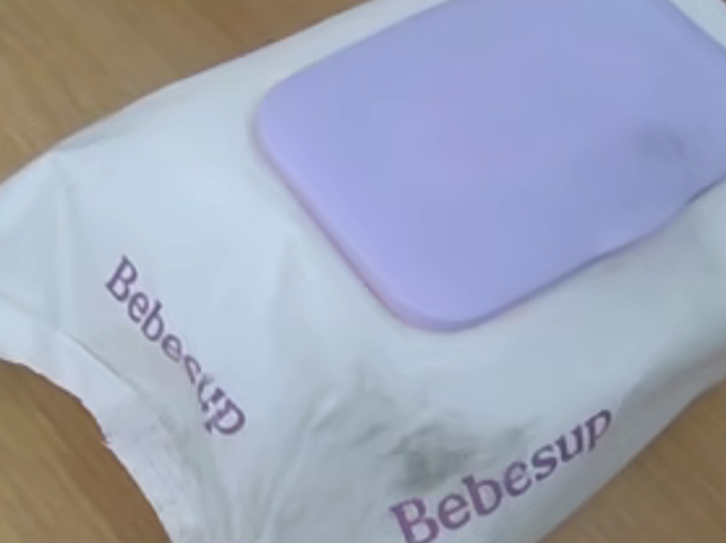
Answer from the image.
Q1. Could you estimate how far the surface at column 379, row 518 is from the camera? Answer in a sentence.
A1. The surface at column 379, row 518 lies at roughly 7.5 in from the camera.

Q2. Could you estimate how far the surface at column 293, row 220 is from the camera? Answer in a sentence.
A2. The surface at column 293, row 220 lies at roughly 7.9 in from the camera.

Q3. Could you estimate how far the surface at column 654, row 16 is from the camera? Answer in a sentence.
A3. The surface at column 654, row 16 lies at roughly 9.5 in from the camera.

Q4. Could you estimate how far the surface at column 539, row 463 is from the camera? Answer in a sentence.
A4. The surface at column 539, row 463 lies at roughly 7.8 in from the camera.

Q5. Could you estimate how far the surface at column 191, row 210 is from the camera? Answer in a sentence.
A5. The surface at column 191, row 210 lies at roughly 8.0 in from the camera.

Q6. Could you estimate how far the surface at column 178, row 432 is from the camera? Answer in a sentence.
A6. The surface at column 178, row 432 lies at roughly 8.0 in from the camera.

